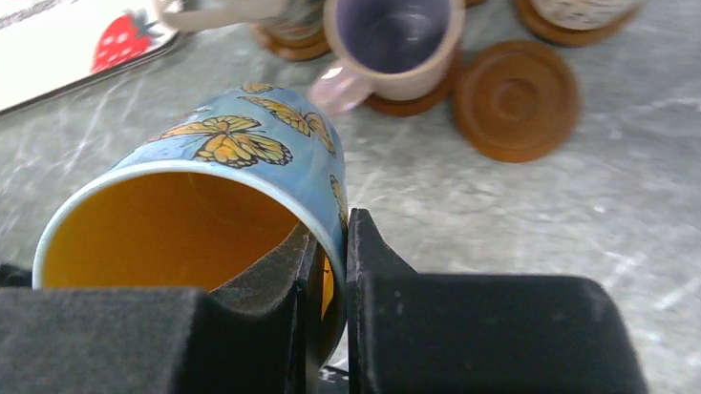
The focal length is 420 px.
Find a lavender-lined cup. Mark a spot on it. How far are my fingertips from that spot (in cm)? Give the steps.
Where the fingertips would meet: at (340, 215), depth ≈ 14.9 cm
Lavender-lined cup: at (394, 0), depth ≈ 33.6 cm
Forward = object depth - fingertip depth = 33.6 - 14.9 = 18.7 cm
Right of the fingertips ≈ 3.7 cm
Down from the fingertips ≈ -15.1 cm
Distance = √(forward² + right² + down²) = √(18.7² + 3.7² + (-15.1)²) = 24.3 cm
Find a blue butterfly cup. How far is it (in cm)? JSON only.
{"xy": [254, 143], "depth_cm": 12.4}
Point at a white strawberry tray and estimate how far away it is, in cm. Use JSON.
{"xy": [49, 11], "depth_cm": 44.9}
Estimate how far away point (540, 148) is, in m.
0.365
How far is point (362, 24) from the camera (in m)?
0.342
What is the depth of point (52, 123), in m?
0.455
